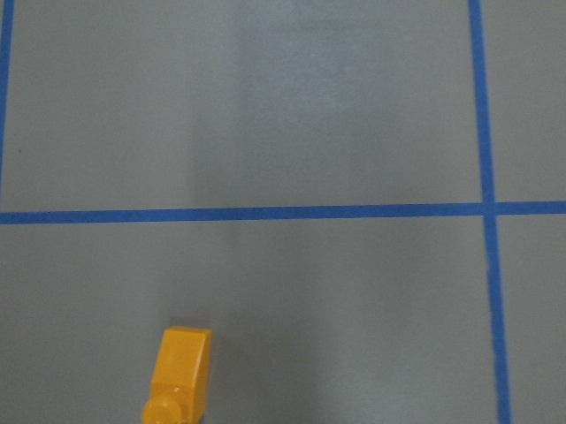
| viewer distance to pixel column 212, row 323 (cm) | 32.0 |
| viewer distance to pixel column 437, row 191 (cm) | 31.9 |
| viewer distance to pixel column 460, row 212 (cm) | 31.6 |
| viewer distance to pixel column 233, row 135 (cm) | 33.4 |
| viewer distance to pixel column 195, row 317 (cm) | 32.1 |
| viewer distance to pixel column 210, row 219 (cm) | 32.8 |
